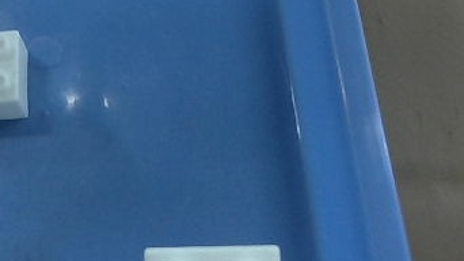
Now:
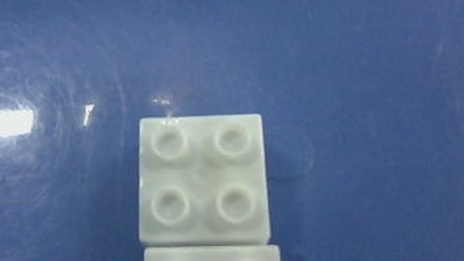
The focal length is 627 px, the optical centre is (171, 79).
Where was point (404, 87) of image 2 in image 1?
[131, 19]
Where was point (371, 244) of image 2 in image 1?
[91, 109]
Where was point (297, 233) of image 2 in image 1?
[48, 102]
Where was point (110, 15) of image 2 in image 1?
out of view
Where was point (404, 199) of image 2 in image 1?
[117, 84]
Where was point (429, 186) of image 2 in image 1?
[134, 78]
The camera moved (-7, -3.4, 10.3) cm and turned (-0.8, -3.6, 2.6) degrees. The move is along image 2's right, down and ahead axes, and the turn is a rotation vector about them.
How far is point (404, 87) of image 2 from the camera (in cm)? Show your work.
Same point in image 1: (131, 19)
Lens distortion: small
Without the rotation = (131, 19) rotated by (0.8, 3.6, -2.6) degrees = (168, 11)
Shift in x = 168 − 404 = -236 px
Pixels from centre = 168 − 171 = -3 px
Depth = (focal length × move right − pixels from centre × move ahead) / shift = (627 × (-7) − (-3) × 10.3) / (-236) = (-4389 − (-30.9)) / (-236) = -4358.1 / (-236) = 18.5 cm
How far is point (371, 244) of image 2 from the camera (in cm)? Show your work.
Same point in image 1: (91, 109)
Lens distortion: small
Without the rotation = (91, 109) rotated by (0.8, 3.6, -2.6) degrees = (132, 103)
Shift in x = 132 − 371 = -239 px
Pixels from centre = 132 − 171 = -39 px
Depth = (focal length × move right − pixels from centre × move ahead) / shift = (627 × (-7) − (-39) × 10.3) / (-239) = (-4389 − (-401.7)) / (-239) = -3987.3 / (-239) = 16.7 cm
